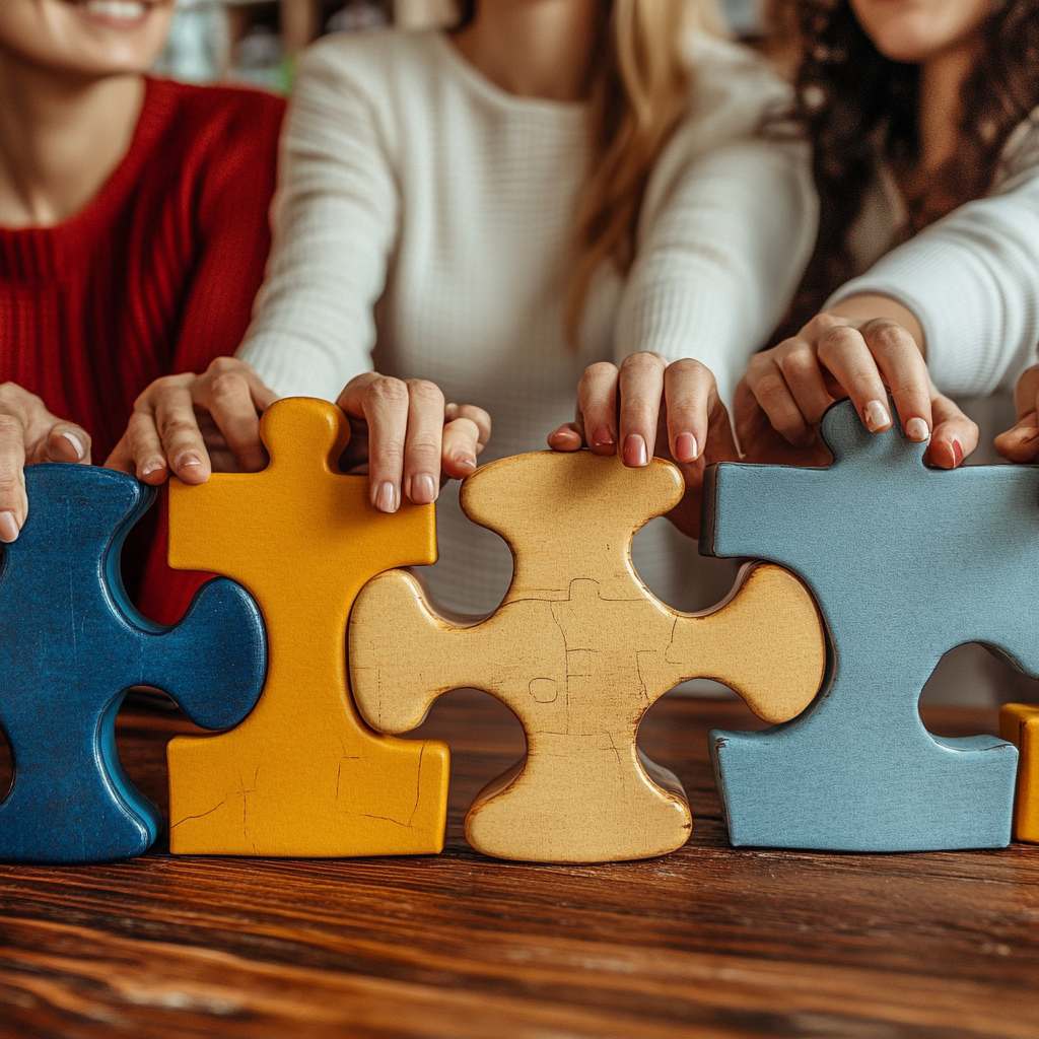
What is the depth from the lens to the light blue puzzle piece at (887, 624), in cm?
65.2
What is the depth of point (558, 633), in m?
0.646
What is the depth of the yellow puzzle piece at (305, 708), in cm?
64.9
